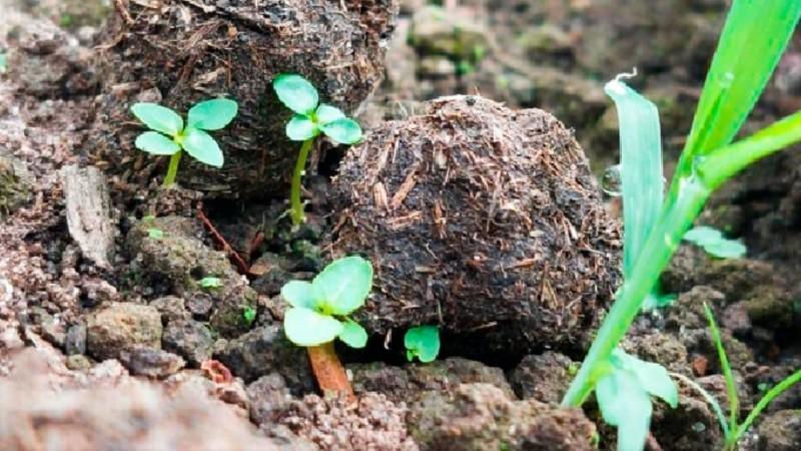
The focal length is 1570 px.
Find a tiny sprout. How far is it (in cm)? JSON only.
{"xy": [310, 127], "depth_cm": 26.7}
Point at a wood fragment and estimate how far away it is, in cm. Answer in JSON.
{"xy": [89, 212], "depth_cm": 27.3}
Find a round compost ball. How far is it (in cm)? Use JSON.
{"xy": [480, 227], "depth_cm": 25.4}
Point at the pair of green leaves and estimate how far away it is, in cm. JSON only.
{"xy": [188, 134], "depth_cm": 26.6}
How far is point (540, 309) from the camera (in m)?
0.26
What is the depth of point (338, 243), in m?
0.26
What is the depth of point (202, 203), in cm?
28.4
